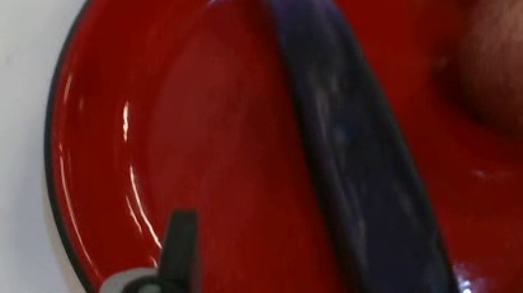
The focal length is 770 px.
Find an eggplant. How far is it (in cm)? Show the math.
Position in the image: (370, 188)
Edge pixels: (303, 142), (391, 112)
Apparent size = √((391 - 303)² + (142 - 112)²) = 93 px
Actual size ≈ 3.7 cm
Depth = focal length × actual size / apparent size = 770 × 3.7 / 93 = 30.6 cm
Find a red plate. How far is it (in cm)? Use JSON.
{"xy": [169, 116], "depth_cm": 33.7}
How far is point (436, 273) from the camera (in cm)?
27.1
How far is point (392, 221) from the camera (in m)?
0.28
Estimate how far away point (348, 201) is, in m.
0.29
